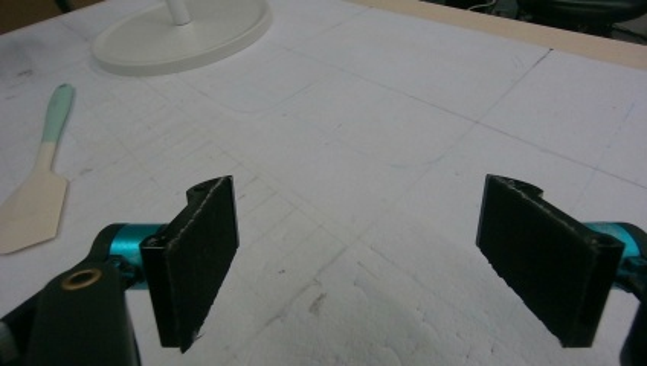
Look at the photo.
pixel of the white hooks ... Not found.
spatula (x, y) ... <38, 186>
